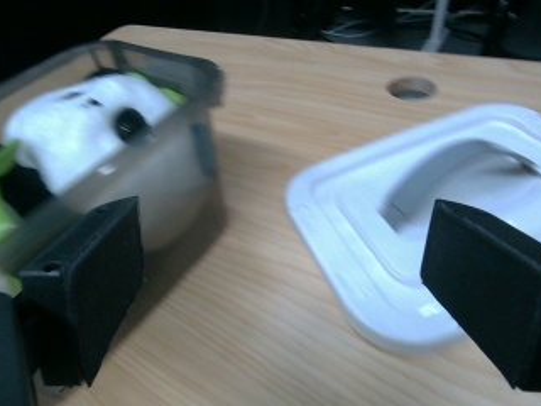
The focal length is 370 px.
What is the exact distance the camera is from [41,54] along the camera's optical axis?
69.6cm

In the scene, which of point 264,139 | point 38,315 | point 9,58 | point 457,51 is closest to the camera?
point 38,315

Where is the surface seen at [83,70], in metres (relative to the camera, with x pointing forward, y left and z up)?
(0.286, 0.151, 0.107)

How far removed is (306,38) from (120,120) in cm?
183.6

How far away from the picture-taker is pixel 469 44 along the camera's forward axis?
1.731 metres

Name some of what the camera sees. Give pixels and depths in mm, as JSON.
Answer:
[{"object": "lid", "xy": [387, 264], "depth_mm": 252}]

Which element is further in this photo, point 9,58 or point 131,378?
point 9,58

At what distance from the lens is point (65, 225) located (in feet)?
0.513

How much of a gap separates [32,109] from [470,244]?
25.0 cm

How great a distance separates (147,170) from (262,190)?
130 millimetres

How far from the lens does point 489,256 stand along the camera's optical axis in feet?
0.249

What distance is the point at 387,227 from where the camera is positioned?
0.272 meters

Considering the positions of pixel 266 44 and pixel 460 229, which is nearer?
pixel 460 229

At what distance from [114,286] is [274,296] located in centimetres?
18.8

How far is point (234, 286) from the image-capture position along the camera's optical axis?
26.4 centimetres

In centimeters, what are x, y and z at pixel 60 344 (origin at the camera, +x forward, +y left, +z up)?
(6.3, 3.7, -2.5)

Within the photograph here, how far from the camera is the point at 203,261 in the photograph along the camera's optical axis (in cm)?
28.2

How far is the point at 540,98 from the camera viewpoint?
36.9 cm
